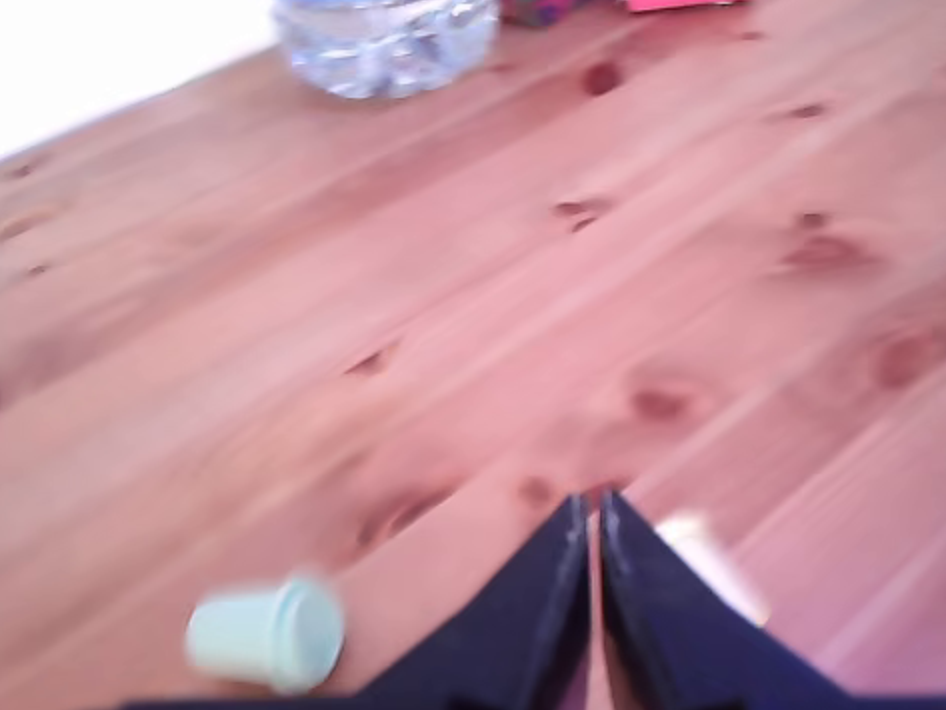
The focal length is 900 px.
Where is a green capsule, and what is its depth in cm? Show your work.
Pixel: (271, 637)
Opposite edges: (185, 635), (343, 635)
Size in the image = 343 - 185 = 158 px
True size ~ 5.2 cm
Depth = focal length * true size / size in the image = 900 * 5.2 / 158 = 29.6 cm
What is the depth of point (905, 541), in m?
0.331
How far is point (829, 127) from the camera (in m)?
0.525
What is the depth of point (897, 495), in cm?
34.6
